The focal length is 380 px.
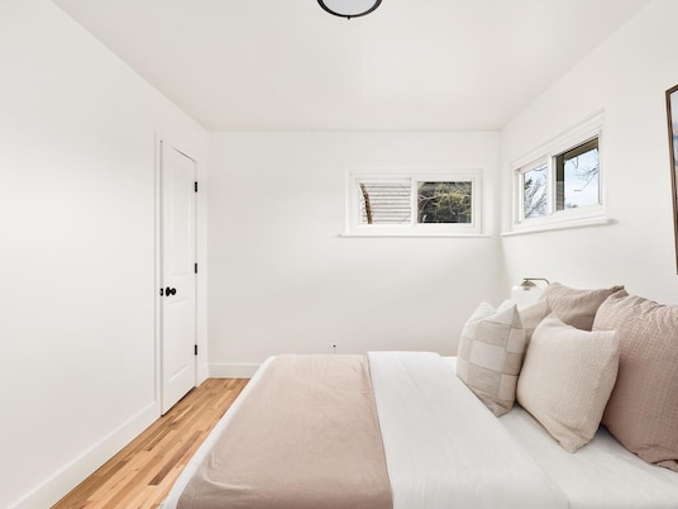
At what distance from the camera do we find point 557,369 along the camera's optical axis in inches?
55.5

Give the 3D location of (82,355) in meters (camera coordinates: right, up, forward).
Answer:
(-1.40, -0.55, 2.08)

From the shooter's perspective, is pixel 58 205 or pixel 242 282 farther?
pixel 242 282

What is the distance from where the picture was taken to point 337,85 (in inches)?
106

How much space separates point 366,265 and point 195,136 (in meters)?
1.99

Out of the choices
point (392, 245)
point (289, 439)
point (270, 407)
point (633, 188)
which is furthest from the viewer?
point (392, 245)

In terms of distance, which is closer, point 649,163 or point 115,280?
point 649,163

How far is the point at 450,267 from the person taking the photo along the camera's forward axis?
3.65 metres

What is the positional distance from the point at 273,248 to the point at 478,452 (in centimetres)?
284

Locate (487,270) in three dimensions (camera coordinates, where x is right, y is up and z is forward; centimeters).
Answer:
(146, -16, 364)

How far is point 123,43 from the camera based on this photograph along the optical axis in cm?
222

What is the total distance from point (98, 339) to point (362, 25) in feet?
7.51

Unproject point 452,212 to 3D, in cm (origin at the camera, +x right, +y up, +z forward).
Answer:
(115, 43, 379)

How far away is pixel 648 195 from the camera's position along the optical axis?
5.88 feet

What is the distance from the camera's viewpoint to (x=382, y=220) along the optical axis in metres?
3.83

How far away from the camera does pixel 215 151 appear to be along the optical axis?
376 centimetres

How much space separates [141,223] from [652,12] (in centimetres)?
313

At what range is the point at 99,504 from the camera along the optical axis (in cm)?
188

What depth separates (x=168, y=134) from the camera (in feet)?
9.90

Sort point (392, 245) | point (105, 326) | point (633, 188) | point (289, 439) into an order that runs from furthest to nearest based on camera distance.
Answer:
point (392, 245) → point (105, 326) → point (633, 188) → point (289, 439)

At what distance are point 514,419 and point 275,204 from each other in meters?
2.83

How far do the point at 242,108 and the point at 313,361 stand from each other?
217 cm

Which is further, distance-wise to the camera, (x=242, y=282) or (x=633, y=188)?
(x=242, y=282)
